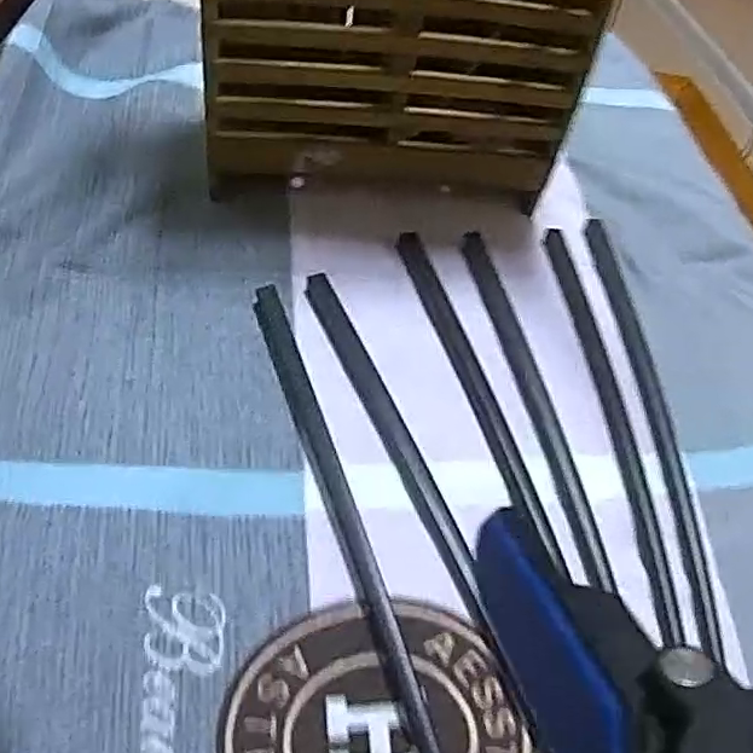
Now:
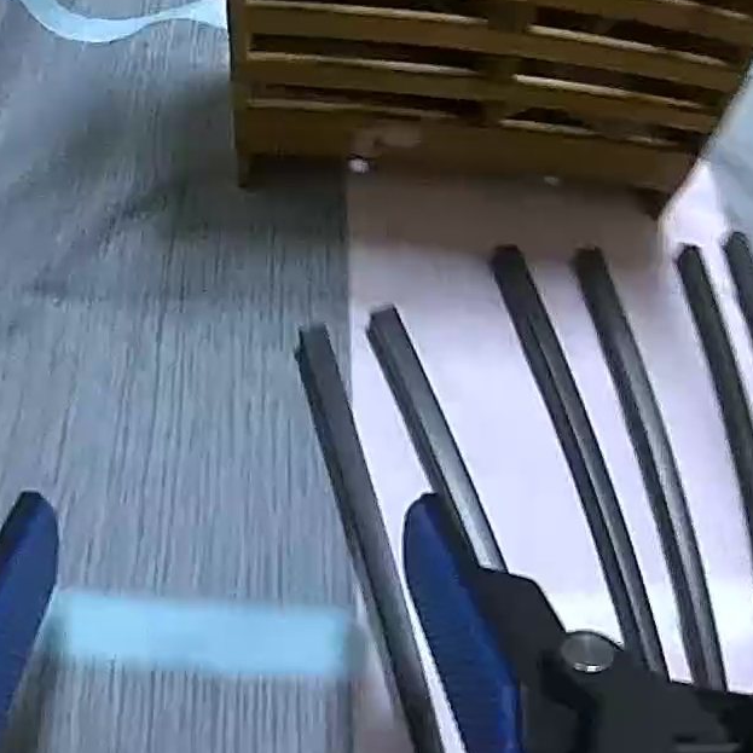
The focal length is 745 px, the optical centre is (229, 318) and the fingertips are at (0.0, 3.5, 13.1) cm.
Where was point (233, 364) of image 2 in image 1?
[208, 315]
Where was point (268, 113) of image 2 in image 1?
[231, 141]
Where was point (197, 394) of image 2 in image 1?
[183, 335]
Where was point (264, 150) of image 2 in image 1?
[227, 169]
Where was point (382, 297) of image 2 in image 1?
[316, 269]
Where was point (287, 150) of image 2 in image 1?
[244, 169]
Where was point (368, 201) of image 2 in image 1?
[304, 204]
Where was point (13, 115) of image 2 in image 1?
[38, 148]
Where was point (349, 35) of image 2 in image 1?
[290, 82]
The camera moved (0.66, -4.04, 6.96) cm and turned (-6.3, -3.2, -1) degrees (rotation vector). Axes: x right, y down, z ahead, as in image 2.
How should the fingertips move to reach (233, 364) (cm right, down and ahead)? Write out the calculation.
In image 1: (208, 315)
Lens distortion: small
With the camera's turn undone = (208, 315) rotated by (6.3, 3.2, 1) degrees = (250, 233)
Shift in y = 233 − 364 = -131 px
Pixels from centre = 233 − 318 = -85 px
Depth = (focal length × move down − pixels from centre × move ahead) / shift = (745 × (-4.04) − (-85) × 6.96) / (-131) = (-3009.8 − (-591.6)) / (-131) = -2418.2 / (-131) = 18.5 cm
Right of the camera = (x − centre x) × depth / focal length = (233 − 229) × 18.5 / 745 = 0.1 cm
Down from the camera = (y − centre y) × depth / focal length = (364 − 318) × 18.5 / 745 = 1.1 cm
From the fingertips = (right, down, depth) − fingertips = (0.1, 1.1, 18.5) − (0.0, 3.5, 13.1) = (0.1, -2.4, 5.4) cm
Between the fingers? no
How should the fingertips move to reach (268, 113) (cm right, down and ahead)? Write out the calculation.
In image 1: (231, 141)
Lens distortion: small
With the camera's turn undone = (231, 141) rotated by (6.3, 3.2, 1) degrees = (277, 52)
Shift in y = 52 − 113 = -61 px
Pixels from centre = 52 − 318 = -266 px
Depth = (focal length × move down − pixels from centre × move ahead) / shift = (745 × (-4.04) − (-266) × 6.96) / (-61) = (-3009.8 − (-1851.36)) / (-61) = -1158.44 / (-61) = 19.0 cm
Right of the camera ≈ 1.0 cm
Down from the camera ≈ -5.4 cm
From the fingertips = (right, down, depth) − fingertips = (1.0, -5.4, 19.0) − (0.0, 3.5, 13.1) = (1.0, -8.9, 5.9) cm
Between the fingers? no
